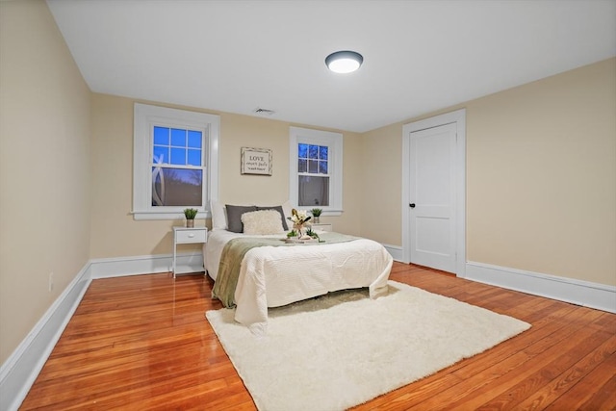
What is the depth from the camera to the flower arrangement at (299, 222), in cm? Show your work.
Edges: (295, 208), (295, 240)
Actual span across the view: about 33.7 cm
Span in the image = 240 - 208 = 32 px
Focal length: about 290 px
Depth = focal length * actual span / span in the image = 290 * 33.7 / 32 = 305.4 cm
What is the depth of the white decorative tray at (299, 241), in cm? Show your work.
Edges: (284, 241), (318, 240)
Actual span across the view: about 34.6 cm
Span in the image = sqrt((318 - 284)^2 + (241 - 240)^2) = 34 px
Depth = focal length * actual span / span in the image = 290 * 34.6 / 34 = 295.1 cm
